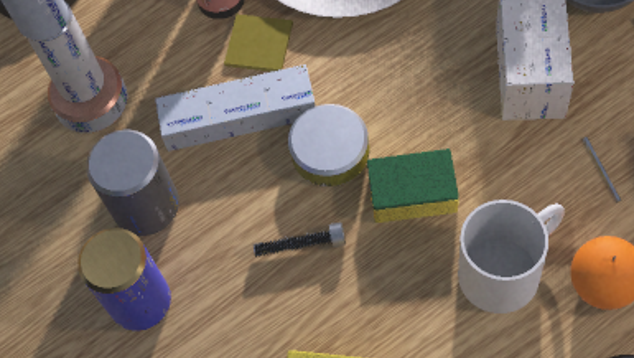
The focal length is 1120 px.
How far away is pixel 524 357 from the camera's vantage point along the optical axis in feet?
3.590

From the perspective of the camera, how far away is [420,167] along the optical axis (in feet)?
3.765

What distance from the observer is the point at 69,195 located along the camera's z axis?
121.5cm

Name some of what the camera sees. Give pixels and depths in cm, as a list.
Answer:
- bolt [303,241]: 114.7 cm

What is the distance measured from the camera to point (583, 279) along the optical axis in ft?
3.509

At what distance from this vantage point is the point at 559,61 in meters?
1.145

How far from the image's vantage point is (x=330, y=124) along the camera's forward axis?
118.4 centimetres

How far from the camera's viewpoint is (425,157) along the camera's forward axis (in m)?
1.152

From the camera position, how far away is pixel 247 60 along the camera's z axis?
1260 millimetres
